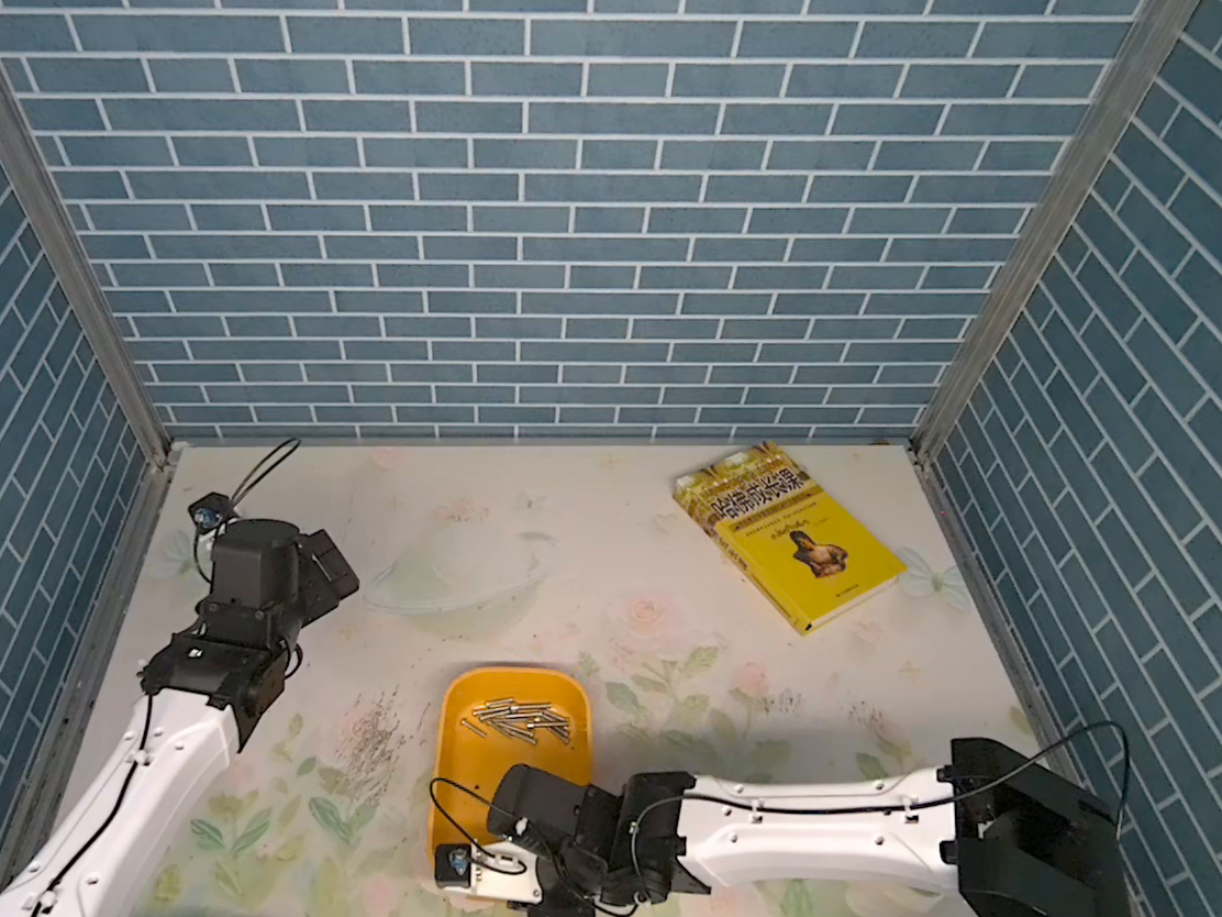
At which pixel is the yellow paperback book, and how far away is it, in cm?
(818, 564), 105.4 cm
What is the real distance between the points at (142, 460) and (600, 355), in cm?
71.7
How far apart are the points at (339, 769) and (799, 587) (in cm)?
61.0
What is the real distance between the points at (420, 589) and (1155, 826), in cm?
85.3
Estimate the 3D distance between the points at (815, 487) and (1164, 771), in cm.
49.5
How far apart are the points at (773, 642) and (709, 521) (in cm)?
18.3
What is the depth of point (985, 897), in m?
0.42
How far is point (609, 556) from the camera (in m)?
1.10
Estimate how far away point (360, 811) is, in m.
0.88
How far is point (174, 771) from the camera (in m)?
0.50
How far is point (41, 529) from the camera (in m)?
0.97
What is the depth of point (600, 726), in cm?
93.8
